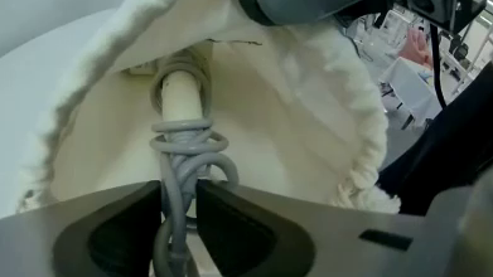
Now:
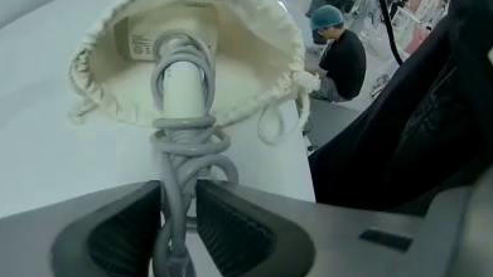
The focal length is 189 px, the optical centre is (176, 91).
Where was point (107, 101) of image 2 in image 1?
hidden
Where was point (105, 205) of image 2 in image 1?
on the gripper
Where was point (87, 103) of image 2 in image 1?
hidden
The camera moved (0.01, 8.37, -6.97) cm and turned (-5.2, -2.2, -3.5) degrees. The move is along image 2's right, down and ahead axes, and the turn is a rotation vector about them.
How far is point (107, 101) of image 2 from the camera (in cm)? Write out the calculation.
In image 1: hidden, so can't triangulate
Estimated depth ~ 17.0 cm
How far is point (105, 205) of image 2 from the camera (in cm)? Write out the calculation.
In image 1: it moves with the camera, so can't triangulate
Estimated depth ~ 7.8 cm
